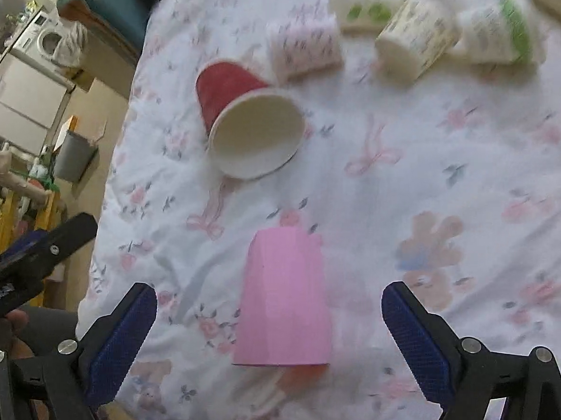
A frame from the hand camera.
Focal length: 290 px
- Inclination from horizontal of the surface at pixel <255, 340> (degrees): 26 degrees
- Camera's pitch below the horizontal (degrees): 58 degrees
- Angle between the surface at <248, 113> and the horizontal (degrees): 79 degrees
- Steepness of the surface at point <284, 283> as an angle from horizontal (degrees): 31 degrees
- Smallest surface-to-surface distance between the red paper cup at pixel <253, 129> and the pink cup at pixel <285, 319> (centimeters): 7.1 cm
